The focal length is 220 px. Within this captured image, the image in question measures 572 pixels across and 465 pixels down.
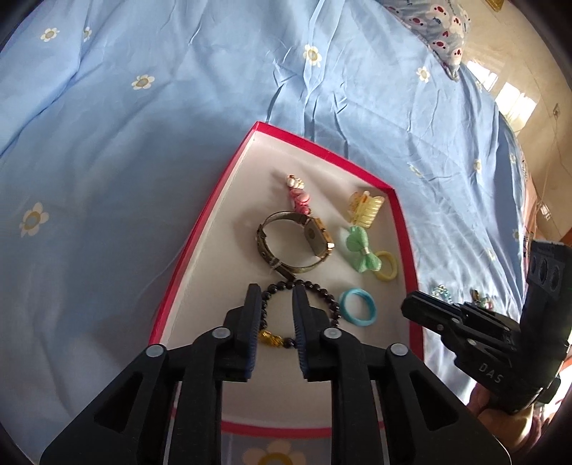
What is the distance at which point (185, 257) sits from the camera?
4.96 inches

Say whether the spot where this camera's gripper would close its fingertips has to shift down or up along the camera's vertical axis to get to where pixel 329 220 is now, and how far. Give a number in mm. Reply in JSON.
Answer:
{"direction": "up", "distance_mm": 51}

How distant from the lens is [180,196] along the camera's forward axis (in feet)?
0.642

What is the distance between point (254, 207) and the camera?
0.666ft

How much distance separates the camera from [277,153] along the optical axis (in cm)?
26.0

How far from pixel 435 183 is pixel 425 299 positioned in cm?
40.7

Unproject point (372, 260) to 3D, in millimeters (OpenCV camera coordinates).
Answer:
(93, 25, 197)

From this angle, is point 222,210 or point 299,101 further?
point 299,101

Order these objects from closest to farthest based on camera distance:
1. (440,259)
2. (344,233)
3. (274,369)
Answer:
(274,369), (344,233), (440,259)

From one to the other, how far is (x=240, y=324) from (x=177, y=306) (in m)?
0.072

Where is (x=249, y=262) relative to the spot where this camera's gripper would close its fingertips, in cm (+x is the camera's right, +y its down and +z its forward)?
(-2.0, -1.4, 4.1)

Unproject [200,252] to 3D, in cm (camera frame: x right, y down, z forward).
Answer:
(-5.7, 1.3, 15.9)

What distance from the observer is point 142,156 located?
21.3cm

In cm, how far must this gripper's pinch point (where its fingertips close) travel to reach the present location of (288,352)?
5.1

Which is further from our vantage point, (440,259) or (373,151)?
(373,151)

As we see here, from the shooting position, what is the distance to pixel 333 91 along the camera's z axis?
36.8 cm

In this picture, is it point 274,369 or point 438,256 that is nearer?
point 274,369

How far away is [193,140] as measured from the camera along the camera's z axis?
24.9 cm

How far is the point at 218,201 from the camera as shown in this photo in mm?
185

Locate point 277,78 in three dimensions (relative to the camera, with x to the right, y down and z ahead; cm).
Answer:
(0.4, -29.6, 34.1)

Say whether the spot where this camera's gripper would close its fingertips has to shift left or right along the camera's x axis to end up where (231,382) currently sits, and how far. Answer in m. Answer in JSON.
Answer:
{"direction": "left", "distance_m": 0.029}

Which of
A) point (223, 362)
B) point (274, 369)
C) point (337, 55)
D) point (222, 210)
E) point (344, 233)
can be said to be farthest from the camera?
point (337, 55)

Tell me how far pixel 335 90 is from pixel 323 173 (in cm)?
24.3

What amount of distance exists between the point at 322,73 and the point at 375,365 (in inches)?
18.28

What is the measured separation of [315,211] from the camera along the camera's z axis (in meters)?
0.230

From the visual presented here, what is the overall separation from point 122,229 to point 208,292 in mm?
101

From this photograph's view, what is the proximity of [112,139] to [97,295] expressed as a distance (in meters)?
0.207
